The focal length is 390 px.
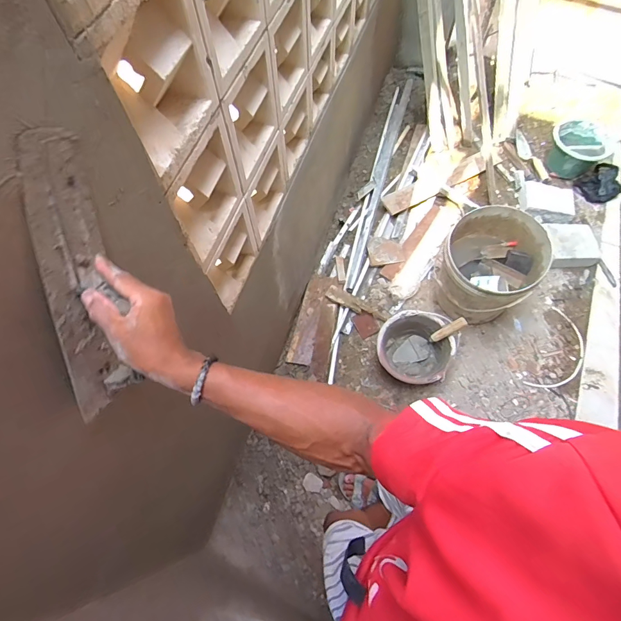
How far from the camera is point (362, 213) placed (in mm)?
1637

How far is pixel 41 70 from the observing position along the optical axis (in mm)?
314

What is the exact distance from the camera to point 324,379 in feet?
4.379

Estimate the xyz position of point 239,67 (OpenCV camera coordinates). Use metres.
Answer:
(-0.110, -0.377, 0.611)

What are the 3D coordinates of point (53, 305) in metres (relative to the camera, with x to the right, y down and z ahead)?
(-0.246, -0.005, 0.377)

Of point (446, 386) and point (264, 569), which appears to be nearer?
point (264, 569)

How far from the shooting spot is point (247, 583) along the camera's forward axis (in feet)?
3.596

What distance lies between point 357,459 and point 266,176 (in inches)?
26.15

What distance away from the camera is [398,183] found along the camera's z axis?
168.9 centimetres

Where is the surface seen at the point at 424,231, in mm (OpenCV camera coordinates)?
(450, -311, 1555)

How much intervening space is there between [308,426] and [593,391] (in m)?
1.304

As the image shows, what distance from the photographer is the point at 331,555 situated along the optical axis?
0.711m

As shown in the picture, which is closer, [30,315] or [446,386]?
[30,315]

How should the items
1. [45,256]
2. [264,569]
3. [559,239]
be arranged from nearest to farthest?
[45,256]
[264,569]
[559,239]

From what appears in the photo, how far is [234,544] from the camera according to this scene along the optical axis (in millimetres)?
1168

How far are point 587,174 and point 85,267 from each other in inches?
73.74

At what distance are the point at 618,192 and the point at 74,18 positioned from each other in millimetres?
1914

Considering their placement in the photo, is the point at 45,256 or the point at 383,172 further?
the point at 383,172

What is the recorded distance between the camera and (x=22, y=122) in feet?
1.032

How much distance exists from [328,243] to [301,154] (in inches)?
23.32

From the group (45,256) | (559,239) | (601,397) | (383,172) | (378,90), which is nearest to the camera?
(45,256)

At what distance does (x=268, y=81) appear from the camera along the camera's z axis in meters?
0.732

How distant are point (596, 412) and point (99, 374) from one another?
1.448 m
